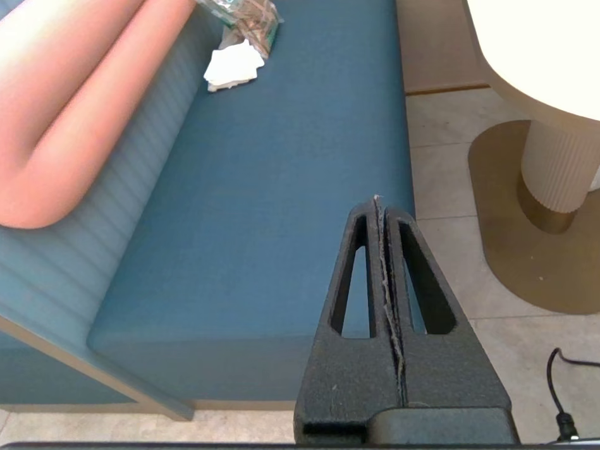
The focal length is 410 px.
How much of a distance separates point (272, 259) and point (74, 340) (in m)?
0.314

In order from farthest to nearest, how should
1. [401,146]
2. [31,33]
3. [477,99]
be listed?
[477,99]
[401,146]
[31,33]

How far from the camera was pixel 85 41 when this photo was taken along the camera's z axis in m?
0.700

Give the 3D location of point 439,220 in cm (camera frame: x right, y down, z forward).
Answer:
(41.9, -1.3, 120.3)

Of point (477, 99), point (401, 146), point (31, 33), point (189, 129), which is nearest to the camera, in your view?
point (31, 33)

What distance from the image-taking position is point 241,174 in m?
0.831

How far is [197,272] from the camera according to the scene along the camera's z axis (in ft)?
2.299

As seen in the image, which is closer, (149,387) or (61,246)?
(61,246)

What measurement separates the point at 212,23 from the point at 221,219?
0.701m

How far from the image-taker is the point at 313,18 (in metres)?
1.190

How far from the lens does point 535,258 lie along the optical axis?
105.1 cm

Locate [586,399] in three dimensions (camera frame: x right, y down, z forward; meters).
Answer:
(0.622, 0.379, 0.829)

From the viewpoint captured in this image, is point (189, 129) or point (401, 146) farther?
point (189, 129)

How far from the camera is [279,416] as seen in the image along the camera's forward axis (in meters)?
0.958

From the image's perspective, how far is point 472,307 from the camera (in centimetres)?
101.6

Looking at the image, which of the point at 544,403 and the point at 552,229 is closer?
the point at 544,403

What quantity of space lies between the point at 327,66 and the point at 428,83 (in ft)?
2.520

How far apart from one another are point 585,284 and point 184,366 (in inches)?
37.76

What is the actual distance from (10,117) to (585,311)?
1179mm

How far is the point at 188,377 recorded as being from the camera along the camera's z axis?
0.775 metres

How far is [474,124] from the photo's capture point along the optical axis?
1419mm

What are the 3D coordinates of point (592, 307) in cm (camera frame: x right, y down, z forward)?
(71.8, 20.2, 94.0)

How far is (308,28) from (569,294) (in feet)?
3.260
